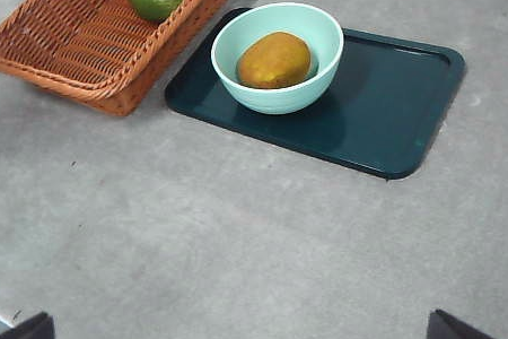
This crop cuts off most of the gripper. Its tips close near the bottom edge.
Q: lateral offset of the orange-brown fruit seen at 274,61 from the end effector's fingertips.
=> 0.031 m right
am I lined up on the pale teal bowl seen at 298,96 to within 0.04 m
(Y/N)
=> N
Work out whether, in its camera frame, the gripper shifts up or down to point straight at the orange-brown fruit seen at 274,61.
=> Up
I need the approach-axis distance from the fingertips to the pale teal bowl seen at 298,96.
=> 0.345 m
